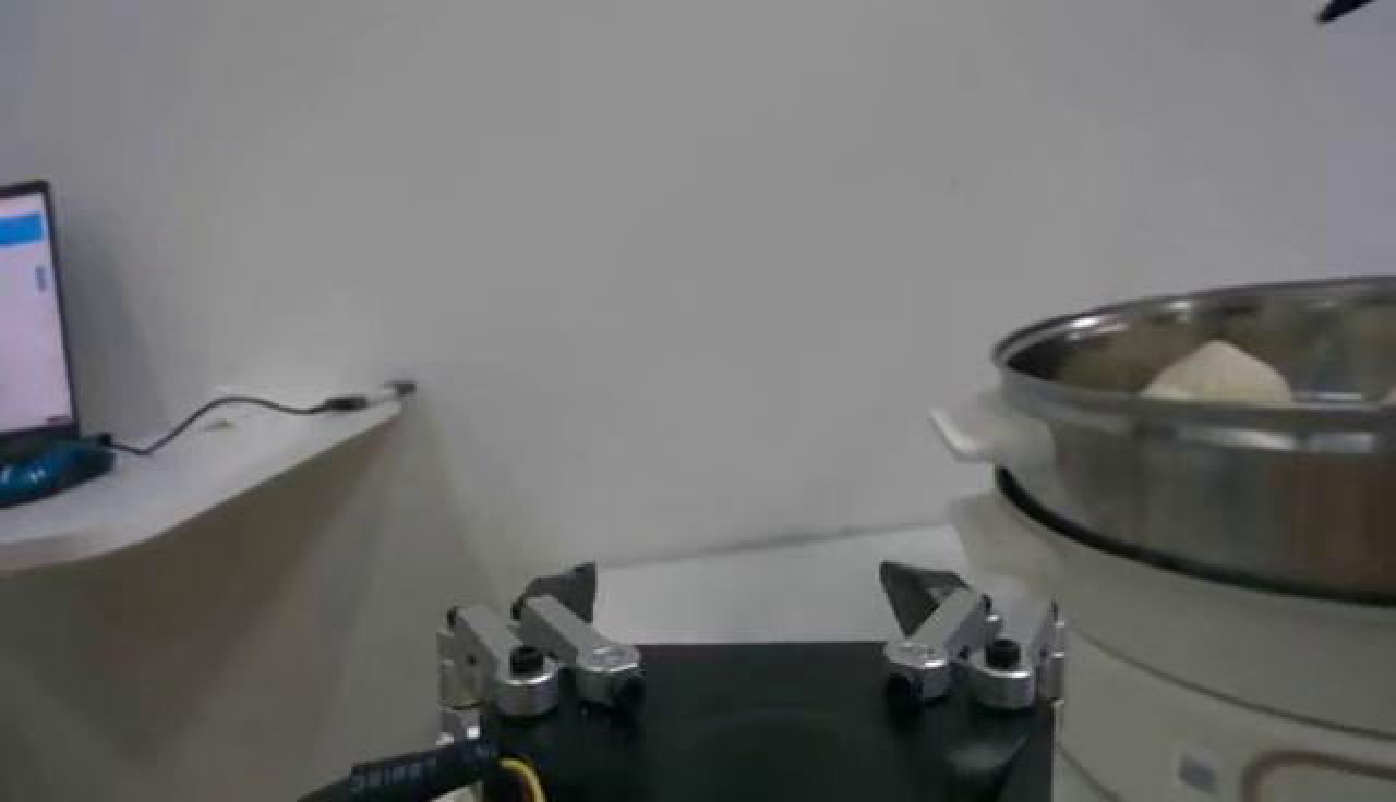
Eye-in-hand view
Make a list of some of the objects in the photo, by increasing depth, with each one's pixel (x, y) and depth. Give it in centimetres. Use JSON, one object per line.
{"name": "white electric steamer pot", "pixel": [1222, 576], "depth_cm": 27.5}
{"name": "white steamed bun", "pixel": [1218, 371], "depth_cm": 40.9}
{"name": "laptop", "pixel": [38, 404], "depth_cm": 67.4}

